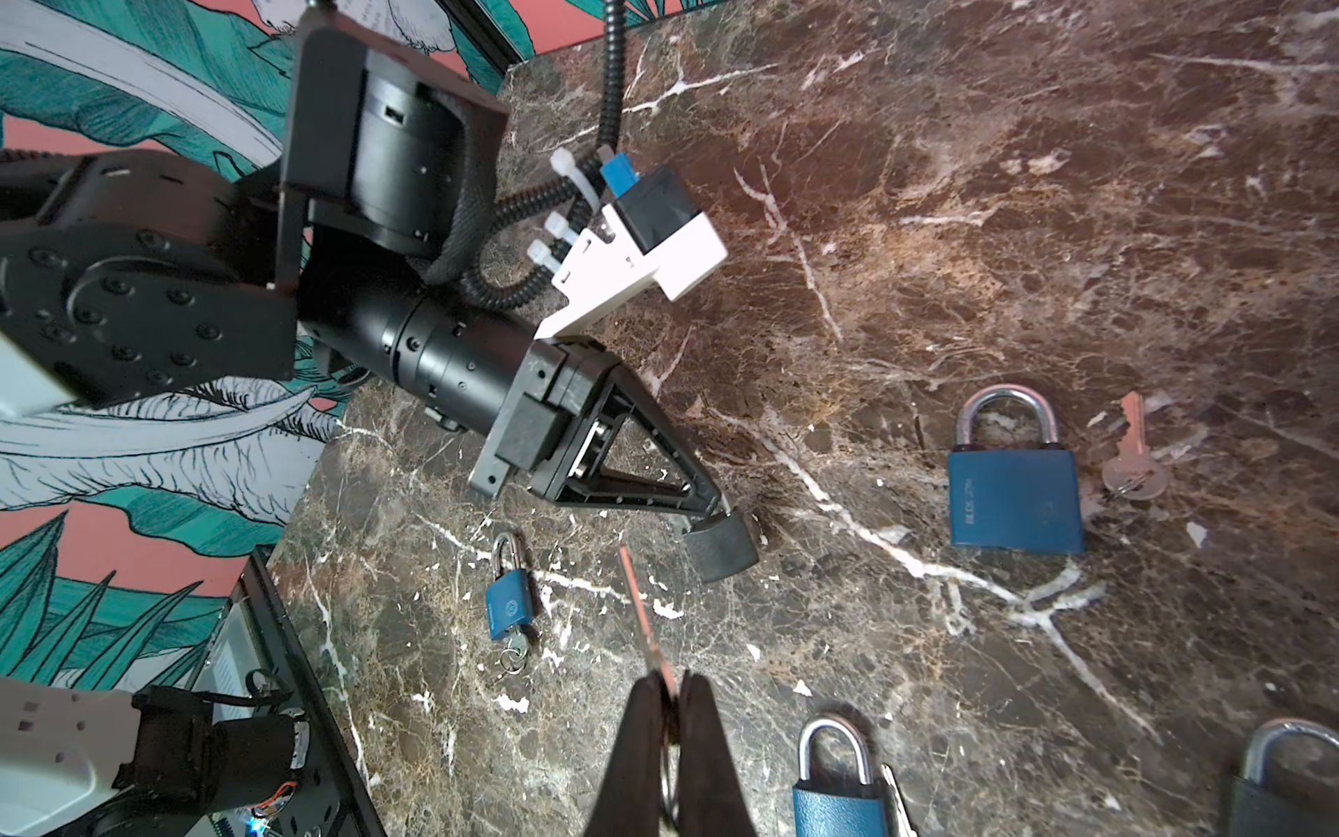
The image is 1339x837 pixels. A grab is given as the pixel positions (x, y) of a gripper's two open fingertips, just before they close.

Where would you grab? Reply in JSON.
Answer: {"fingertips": [[923, 468], [1107, 470]]}

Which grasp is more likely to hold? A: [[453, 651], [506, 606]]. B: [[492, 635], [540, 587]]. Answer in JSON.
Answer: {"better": "B", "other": "finger_hits_object"}

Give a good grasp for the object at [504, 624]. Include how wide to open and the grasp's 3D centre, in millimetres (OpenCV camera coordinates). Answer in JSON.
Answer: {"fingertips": [[479, 624], [552, 575]], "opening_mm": 78, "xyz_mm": [-109, 115, 344]}

